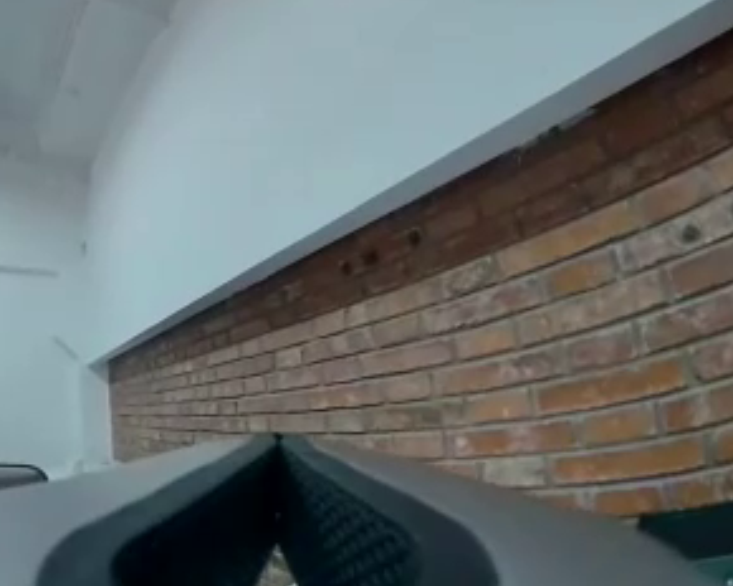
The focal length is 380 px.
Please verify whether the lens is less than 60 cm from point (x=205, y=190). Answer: no
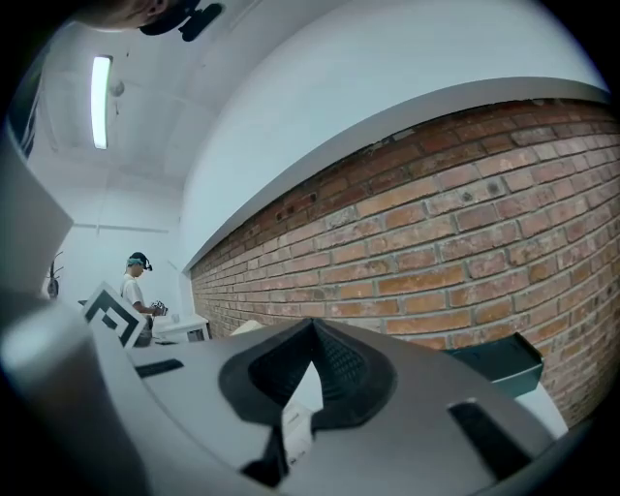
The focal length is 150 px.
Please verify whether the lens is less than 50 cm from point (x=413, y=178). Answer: yes
